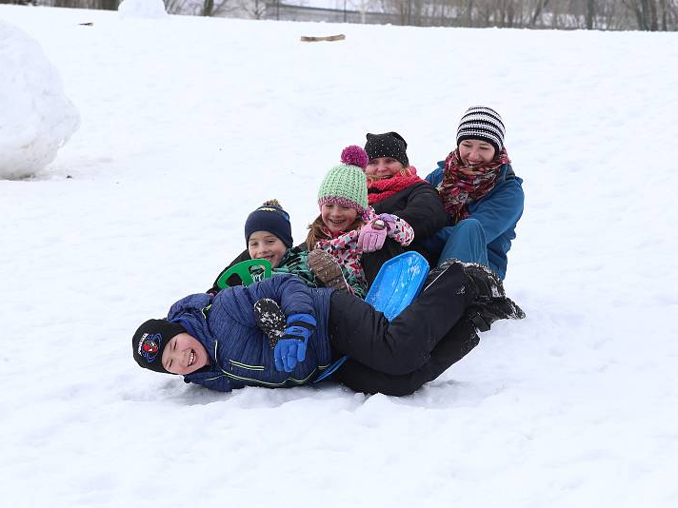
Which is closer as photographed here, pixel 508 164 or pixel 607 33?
pixel 508 164

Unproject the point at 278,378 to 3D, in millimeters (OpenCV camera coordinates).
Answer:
(-269, 553, 6785)

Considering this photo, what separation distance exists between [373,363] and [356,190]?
5.02 feet

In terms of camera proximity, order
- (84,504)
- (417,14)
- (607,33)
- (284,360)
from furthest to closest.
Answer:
(417,14) > (607,33) > (284,360) > (84,504)

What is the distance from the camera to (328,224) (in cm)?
813

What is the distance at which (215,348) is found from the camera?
675 centimetres

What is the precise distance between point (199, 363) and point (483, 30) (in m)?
23.8

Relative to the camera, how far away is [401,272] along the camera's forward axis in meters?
7.57

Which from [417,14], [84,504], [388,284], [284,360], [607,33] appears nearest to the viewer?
[84,504]

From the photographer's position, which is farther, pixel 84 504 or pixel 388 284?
pixel 388 284

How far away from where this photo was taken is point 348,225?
26.6ft

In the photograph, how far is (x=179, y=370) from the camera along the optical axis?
6.61m

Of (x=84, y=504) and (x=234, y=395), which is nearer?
(x=84, y=504)

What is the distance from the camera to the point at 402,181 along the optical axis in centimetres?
883

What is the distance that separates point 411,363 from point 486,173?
2.26m

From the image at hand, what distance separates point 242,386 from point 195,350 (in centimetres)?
44

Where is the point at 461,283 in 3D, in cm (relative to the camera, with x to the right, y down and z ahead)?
(56, 14, 694)

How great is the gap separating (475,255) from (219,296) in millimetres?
1631

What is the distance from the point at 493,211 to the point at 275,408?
2672 millimetres

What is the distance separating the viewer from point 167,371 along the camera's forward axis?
6707 millimetres

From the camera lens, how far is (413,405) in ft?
21.7

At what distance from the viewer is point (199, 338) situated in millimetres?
6723

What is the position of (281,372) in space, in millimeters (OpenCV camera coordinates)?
(-255, 525, 6746)
